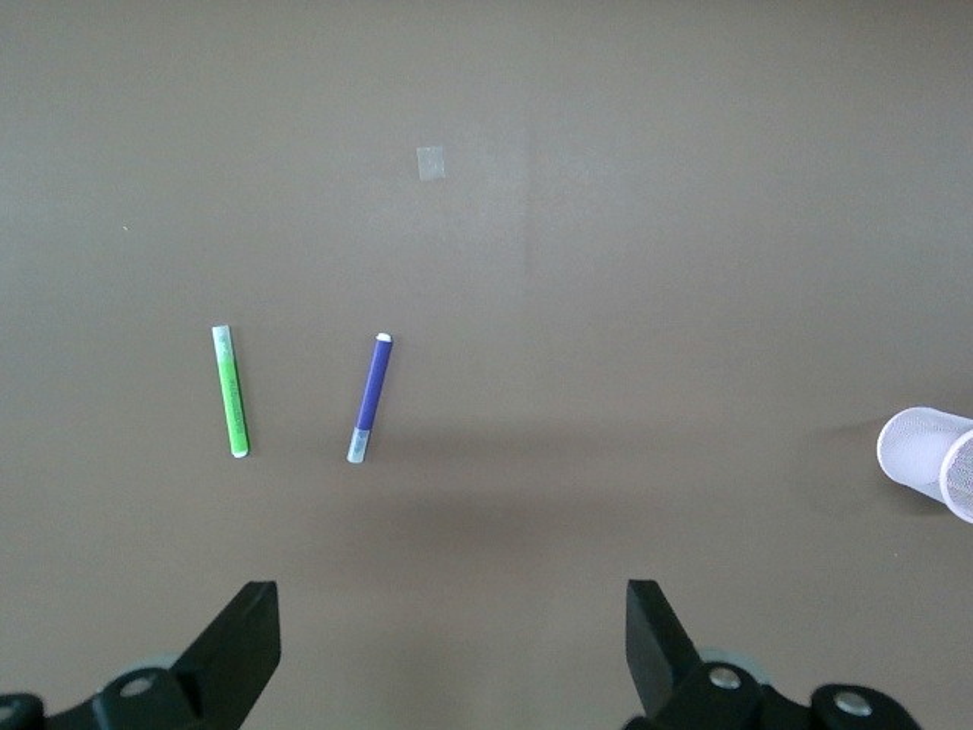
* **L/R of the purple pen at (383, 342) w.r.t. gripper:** left
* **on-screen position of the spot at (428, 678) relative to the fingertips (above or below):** below
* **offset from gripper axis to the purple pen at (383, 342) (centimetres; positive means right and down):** -9.5, -5.4
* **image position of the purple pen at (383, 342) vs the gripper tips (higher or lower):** higher
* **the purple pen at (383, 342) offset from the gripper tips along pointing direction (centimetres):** 41.6
